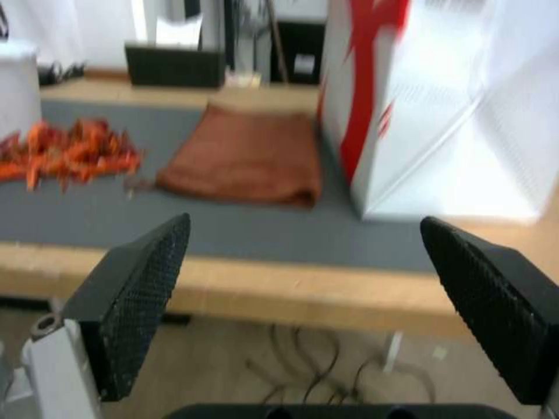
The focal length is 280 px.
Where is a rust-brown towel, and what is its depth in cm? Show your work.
Pixel: (241, 156)
Endpoints: (179, 148), (319, 162)
Size in the image = √((319 − 179)² + (162 − 148)²) = 141 px
Physical size ≈ 20.4 cm
Distance = focal length × physical size / size in the image = 280 × 20.4 / 141 = 40.5 cm
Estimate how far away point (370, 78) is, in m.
0.279
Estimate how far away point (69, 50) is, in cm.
82.1
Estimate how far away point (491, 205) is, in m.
0.310
